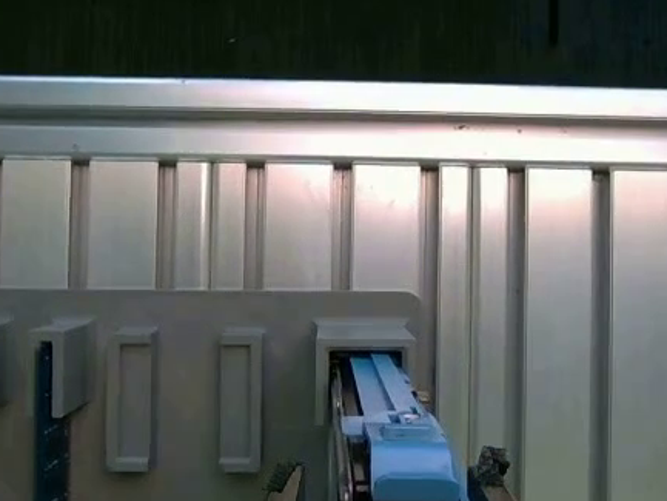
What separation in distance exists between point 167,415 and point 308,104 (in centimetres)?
15.0

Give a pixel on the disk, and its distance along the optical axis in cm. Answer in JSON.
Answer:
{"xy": [390, 444], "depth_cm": 13.0}

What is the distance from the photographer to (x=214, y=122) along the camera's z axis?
0.276 m

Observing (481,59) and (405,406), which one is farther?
(481,59)

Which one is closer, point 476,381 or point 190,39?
point 476,381

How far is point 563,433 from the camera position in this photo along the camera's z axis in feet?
0.911

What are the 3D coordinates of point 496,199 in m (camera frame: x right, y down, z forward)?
(0.075, -0.023, 0.277)

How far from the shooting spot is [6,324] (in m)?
0.266

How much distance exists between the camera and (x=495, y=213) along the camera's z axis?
277 millimetres

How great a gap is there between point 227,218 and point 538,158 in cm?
14.5

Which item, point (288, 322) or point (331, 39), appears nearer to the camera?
point (288, 322)

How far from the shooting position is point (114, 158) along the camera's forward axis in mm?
277

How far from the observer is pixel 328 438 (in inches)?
10.15

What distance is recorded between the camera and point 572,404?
0.277 meters

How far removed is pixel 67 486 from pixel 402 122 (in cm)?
21.7

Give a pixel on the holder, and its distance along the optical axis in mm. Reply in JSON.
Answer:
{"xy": [179, 315], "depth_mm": 268}

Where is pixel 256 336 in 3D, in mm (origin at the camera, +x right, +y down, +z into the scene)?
(-33, 36, 261)

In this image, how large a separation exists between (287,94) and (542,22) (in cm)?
95.6

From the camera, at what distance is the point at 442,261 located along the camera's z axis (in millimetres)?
276
